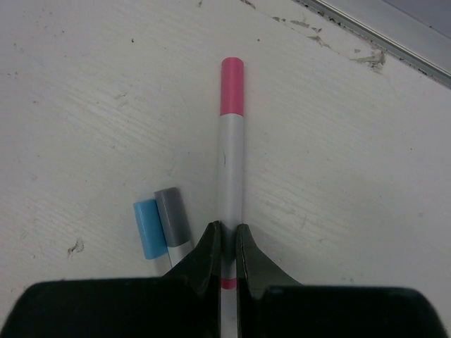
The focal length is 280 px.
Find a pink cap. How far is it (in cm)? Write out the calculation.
Pixel: (232, 70)
Opposite edges: (232, 58), (232, 113)
Apparent span = 113 - 58 = 55 px
True span ≈ 3.0 cm
Depth = focal length · true span / apparent span = 280 · 3.0 / 55 = 15.3 cm
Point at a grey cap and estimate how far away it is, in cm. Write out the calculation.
Pixel: (170, 202)
Opposite edges: (166, 188), (180, 244)
Apparent span = √((180 - 166)² + (244 - 188)²) = 58 px
True span ≈ 3.0 cm
Depth = focal length · true span / apparent span = 280 · 3.0 / 58 = 14.5 cm
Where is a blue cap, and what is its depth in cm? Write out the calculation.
Pixel: (152, 239)
Opposite edges: (143, 201), (157, 256)
Apparent span = √((157 - 143)² + (256 - 201)²) = 57 px
True span ≈ 3.0 cm
Depth = focal length · true span / apparent span = 280 · 3.0 / 57 = 14.7 cm
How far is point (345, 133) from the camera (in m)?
0.156
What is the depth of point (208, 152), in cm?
15.3
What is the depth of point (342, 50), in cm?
15.5
